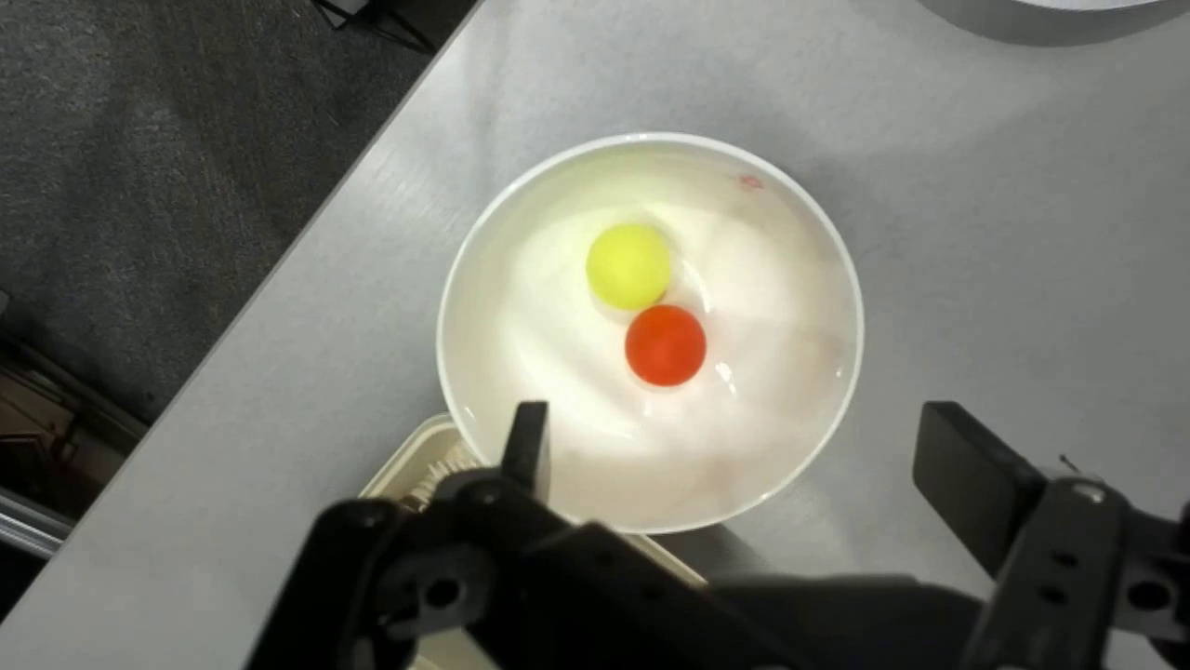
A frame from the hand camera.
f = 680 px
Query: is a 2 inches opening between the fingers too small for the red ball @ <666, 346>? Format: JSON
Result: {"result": false}
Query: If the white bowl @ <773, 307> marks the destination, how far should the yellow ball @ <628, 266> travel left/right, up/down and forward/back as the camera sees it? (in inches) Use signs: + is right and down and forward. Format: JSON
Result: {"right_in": 3, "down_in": 1, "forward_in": 1}
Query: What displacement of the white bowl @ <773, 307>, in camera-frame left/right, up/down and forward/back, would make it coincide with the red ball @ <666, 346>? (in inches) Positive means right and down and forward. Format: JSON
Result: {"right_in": -2, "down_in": 1, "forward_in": 0}
